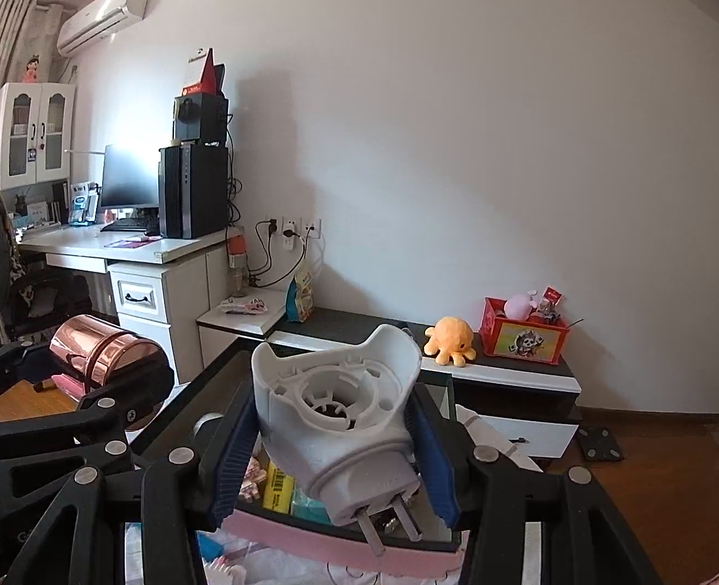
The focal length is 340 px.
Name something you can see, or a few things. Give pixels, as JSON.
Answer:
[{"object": "white plug adapter", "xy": [336, 413]}]

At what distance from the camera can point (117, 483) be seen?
0.184 feet

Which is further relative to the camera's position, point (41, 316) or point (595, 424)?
point (595, 424)

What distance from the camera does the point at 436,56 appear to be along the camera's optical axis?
1103mm

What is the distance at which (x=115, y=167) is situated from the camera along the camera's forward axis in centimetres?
130.7

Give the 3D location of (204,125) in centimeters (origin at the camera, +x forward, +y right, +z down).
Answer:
(109.7, -58.3, -65.7)

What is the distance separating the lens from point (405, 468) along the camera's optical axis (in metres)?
0.094

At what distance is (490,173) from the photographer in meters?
1.208

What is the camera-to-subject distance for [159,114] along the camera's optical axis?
4.427ft

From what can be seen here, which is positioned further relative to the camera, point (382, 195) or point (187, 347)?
point (382, 195)

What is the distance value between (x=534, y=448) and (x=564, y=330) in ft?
1.514

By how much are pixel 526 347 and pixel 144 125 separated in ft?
6.879

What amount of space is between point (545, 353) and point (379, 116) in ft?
3.680

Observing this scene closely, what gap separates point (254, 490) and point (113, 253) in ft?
3.782

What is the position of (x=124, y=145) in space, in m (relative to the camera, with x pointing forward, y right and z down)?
(1.271, -1.143, -0.753)

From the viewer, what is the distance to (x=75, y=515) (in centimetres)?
4.1

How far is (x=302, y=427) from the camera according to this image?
93mm

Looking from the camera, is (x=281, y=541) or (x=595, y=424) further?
(x=595, y=424)
